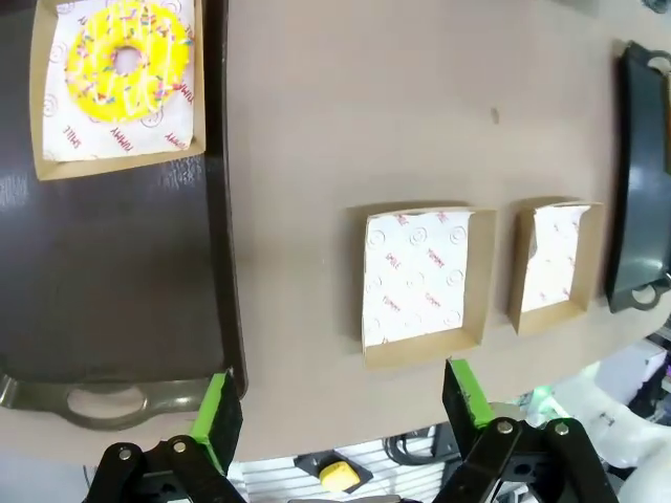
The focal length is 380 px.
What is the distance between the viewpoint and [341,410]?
0.379m

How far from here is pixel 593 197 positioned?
0.402 metres

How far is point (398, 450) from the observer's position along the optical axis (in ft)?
2.006

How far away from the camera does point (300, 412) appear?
36.6 centimetres

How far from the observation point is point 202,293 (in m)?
0.303

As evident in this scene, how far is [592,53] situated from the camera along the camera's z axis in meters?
0.350

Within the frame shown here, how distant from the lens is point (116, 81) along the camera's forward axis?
0.683ft

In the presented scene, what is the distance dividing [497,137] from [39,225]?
42.9 cm

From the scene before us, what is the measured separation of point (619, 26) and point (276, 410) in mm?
667

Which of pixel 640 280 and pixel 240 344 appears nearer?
pixel 240 344

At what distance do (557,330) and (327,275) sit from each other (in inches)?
13.22

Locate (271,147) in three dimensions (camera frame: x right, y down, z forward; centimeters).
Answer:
(-5.0, -8.7, 29.0)

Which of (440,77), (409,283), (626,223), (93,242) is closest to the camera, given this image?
(93,242)

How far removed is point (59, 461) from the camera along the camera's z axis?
1.010 feet

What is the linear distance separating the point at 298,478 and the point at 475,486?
0.595 m

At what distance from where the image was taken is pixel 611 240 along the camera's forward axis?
0.433 meters

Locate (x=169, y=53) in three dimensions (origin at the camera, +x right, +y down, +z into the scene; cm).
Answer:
(-11.1, -13.7, 21.4)

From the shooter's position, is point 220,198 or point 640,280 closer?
point 220,198

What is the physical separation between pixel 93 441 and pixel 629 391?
227.5 cm

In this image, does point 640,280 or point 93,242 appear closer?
point 93,242

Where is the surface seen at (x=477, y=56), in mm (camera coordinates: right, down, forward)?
(138, -194, 313)

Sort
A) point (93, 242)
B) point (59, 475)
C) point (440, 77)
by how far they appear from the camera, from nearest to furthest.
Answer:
1. point (93, 242)
2. point (440, 77)
3. point (59, 475)

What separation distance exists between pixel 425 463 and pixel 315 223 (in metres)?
0.566
